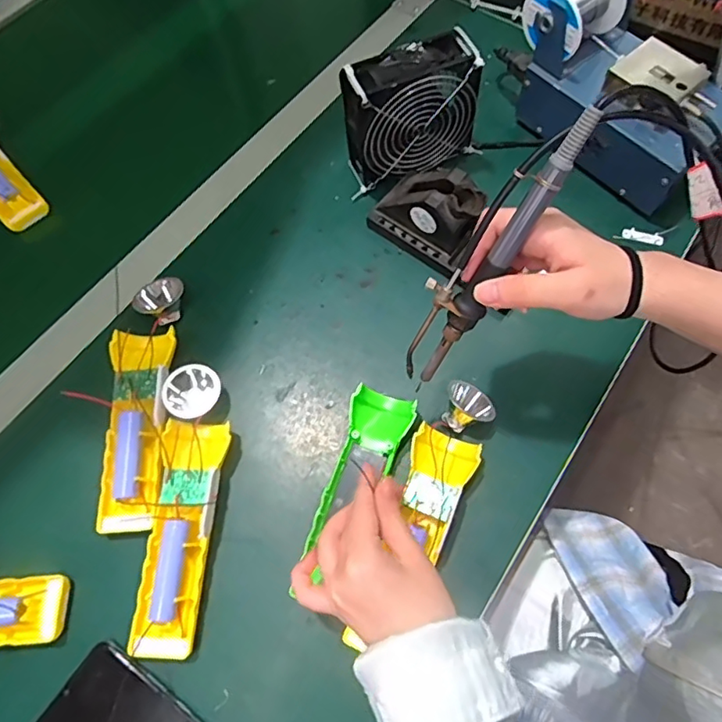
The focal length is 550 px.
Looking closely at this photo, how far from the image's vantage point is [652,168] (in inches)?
18.55

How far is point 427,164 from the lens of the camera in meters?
0.526

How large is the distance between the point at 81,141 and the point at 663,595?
1237 millimetres

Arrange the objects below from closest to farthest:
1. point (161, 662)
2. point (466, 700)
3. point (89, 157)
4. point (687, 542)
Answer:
point (466, 700), point (161, 662), point (687, 542), point (89, 157)

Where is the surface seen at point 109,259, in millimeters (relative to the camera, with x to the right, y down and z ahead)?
(-552, -226, 1232)

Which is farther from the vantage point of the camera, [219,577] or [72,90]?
[72,90]

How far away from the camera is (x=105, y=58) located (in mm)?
1056

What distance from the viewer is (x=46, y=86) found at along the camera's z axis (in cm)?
103.3

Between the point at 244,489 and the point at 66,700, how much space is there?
171 millimetres

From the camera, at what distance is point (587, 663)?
464mm

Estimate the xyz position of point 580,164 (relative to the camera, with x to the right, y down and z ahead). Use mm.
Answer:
(220, -197, 527)

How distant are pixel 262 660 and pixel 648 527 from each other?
910mm

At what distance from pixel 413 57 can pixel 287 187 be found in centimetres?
18.2

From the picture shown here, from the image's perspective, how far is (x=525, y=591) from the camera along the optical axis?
0.526m

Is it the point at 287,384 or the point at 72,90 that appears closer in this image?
the point at 287,384

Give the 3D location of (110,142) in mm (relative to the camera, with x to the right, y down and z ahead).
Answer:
(-520, -458, 1153)

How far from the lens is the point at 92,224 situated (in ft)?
3.896

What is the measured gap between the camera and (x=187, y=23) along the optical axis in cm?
105.0

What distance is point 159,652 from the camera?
0.397 metres

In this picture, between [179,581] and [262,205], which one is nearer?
[179,581]

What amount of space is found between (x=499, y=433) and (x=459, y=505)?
0.075 m

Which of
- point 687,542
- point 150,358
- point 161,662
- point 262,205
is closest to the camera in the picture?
point 161,662

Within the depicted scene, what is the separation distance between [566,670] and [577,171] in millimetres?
462
